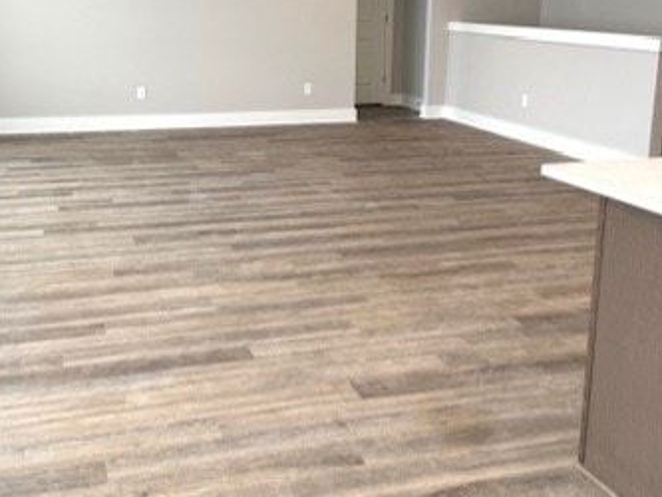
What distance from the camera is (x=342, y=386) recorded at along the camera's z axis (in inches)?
123

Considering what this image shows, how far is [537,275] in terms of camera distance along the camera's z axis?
4315mm

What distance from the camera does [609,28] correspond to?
8332 mm

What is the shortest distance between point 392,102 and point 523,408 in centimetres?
781

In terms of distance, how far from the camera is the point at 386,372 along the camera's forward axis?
3239 mm

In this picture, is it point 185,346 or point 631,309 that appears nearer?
point 631,309

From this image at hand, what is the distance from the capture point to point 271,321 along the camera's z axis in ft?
12.1

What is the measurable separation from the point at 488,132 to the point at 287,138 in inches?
80.0

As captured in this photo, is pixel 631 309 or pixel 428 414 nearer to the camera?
pixel 631 309

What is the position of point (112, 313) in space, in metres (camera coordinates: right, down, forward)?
(-0.97, 0.28, 3.75)

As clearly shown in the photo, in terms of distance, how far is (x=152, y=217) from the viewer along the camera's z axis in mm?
5265

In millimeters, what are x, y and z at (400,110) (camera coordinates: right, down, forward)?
(820, -1636, 9912)

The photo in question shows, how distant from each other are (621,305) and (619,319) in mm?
41

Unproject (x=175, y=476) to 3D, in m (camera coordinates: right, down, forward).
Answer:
(-0.46, 0.67, 2.54)

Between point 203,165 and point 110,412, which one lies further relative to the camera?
point 203,165

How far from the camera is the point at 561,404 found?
3034 mm

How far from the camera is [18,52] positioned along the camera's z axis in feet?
25.9

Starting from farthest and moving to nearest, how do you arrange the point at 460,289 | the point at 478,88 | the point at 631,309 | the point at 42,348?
the point at 478,88 > the point at 460,289 > the point at 42,348 > the point at 631,309

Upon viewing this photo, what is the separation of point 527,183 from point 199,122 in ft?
12.1

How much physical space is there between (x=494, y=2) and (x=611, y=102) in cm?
287

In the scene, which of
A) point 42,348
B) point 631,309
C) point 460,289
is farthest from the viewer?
point 460,289

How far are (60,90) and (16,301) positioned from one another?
187 inches

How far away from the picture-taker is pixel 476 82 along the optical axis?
28.6ft
